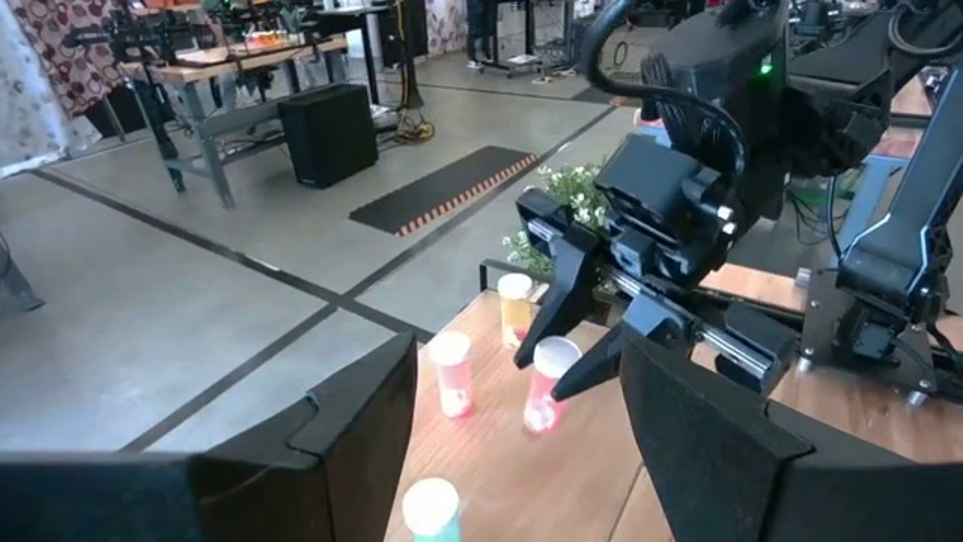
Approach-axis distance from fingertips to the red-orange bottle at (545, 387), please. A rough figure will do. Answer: 5 in.
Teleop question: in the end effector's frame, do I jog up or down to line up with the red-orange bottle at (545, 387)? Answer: Down.
